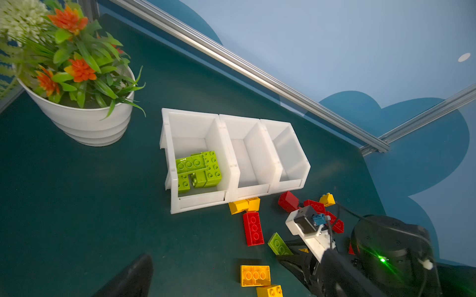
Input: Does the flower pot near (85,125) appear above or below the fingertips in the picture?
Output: Above.
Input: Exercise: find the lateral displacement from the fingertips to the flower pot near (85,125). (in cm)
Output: Left by 21.2 cm.
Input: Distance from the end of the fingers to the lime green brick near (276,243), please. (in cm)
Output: 30.5 cm.
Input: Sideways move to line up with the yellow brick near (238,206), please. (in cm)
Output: Right by 1.4 cm.
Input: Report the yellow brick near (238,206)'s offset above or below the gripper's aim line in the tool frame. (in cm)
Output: Down by 14.9 cm.
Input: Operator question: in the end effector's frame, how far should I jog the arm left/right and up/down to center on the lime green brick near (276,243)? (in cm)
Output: Right by 9.6 cm, down by 22.0 cm.
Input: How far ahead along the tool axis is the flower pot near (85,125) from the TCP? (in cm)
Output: 17.9 cm.
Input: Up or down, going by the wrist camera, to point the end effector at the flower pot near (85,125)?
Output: Up.
